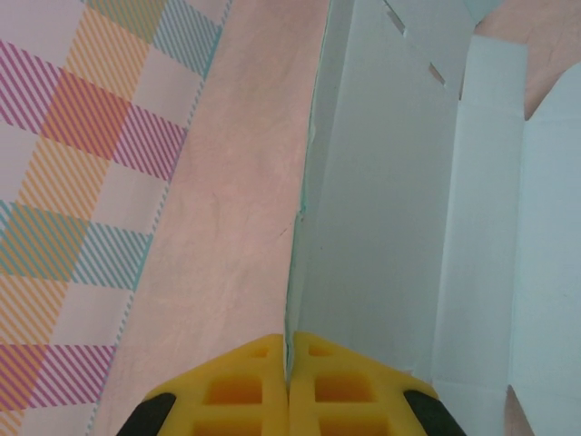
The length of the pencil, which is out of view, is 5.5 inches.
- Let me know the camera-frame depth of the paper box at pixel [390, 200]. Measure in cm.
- Around 14.3cm
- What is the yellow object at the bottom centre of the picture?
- The gripper's fingers
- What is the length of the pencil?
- 5.5 inches
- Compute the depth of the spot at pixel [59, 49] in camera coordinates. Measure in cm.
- Around 43.5cm
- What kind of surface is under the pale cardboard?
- The cardboard is on a pinkish surface with a colourful checked pattern along the left side.
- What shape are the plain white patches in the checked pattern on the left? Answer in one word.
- Square
